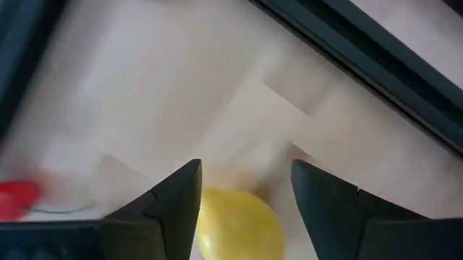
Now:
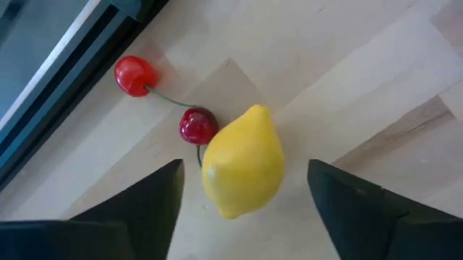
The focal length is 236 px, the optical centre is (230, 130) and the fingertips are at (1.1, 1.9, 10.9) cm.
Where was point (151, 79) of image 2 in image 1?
[30, 198]
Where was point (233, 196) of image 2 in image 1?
out of view
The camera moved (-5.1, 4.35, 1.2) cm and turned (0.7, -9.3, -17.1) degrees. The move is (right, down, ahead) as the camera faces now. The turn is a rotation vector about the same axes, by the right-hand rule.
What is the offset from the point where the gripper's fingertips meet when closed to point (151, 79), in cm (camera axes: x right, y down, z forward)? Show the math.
Same point in image 1: (30, 198)
Lens distortion: small
Corrected for the turn = (30, 198) rotated by (-0.7, 9.3, 17.1) degrees = (78, 143)
Disparity in x = 78 - 151 = -73 px
Pixels from centre = 78 - 230 = -152 px
Depth = (focal length * move right - pixels from centre * move ahead) / disparity = (236 * (-5.1) - (-152) * 1.2) / (-73) = (-1203.6 - (-182.4)) / (-73) = -1021.2 / (-73) = 14.0 cm
Right of the camera = (x - centre x) * depth / focal length = (151 - 230) * 14.0 / 236 = -4.7 cm
Down from the camera = (y - centre y) * depth / focal length = (79 - 130) * 14.0 / 236 = -3.0 cm
From the fingertips = (right, down, depth) - fingertips = (-4.7, -3.0, 14.0) - (1.1, 1.9, 10.9) = (-5.8, -4.9, 3.1) cm
Would the fingertips close on that exact spot? no
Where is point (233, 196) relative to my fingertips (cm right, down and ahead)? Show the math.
Same point in image 1: out of view, so can't triangulate
Estimated depth: about 11.4 cm
Right of the camera = (x - centre x) * depth / focal length = (233 - 230) * 11.4 / 236 = 0.1 cm
Down from the camera = (y - centre y) * depth / focal length = (196 - 130) * 11.4 / 236 = 3.2 cm
From the fingertips = (right, down, depth) - fingertips = (0.1, 3.2, 11.4) - (1.1, 1.9, 10.9) = (-1.0, 1.3, 0.5) cm
Would the fingertips close on that exact spot? maybe
